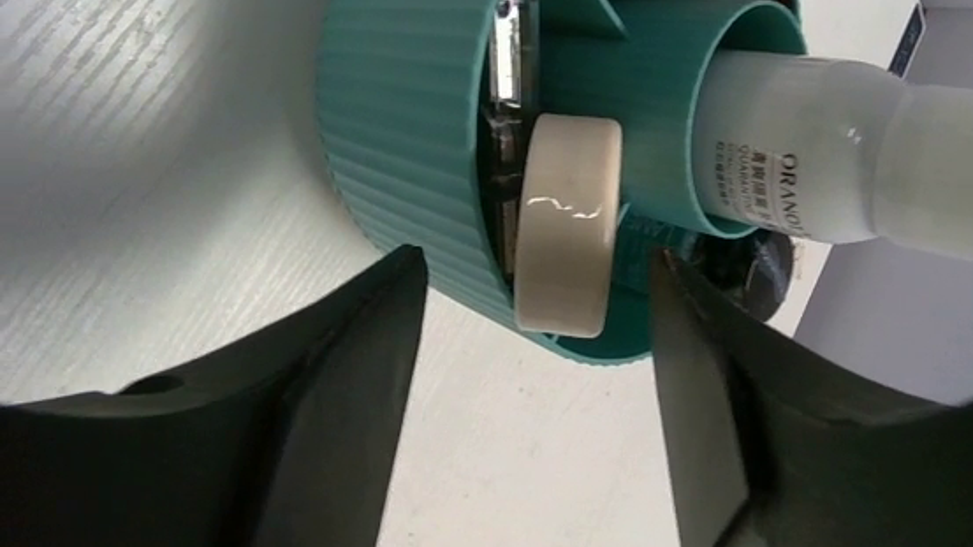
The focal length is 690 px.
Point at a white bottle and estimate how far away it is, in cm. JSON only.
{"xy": [827, 150], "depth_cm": 14.8}
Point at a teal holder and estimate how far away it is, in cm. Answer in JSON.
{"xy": [400, 62], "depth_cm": 15.8}
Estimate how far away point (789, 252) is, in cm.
21.1
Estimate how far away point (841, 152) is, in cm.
14.6
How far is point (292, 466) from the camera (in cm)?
8.0
